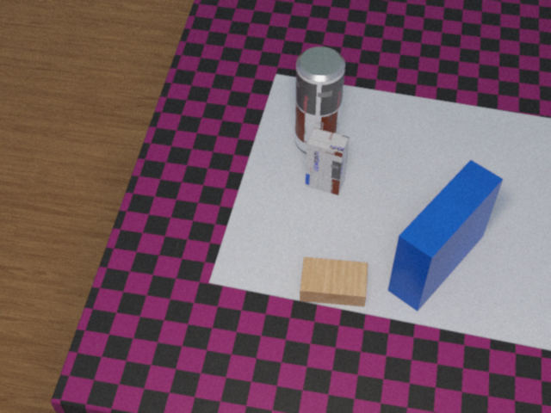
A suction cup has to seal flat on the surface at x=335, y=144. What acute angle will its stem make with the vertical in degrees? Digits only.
0

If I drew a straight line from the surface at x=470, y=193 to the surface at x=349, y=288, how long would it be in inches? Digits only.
6

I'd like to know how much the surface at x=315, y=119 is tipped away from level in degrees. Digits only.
90

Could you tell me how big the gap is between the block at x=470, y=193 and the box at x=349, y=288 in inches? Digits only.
1

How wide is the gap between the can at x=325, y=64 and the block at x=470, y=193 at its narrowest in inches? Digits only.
6

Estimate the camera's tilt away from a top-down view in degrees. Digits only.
36

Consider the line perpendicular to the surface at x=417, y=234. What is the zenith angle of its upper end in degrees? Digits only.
0

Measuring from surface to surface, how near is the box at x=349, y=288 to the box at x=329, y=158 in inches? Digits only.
4

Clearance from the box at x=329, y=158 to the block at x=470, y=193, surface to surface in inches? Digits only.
5

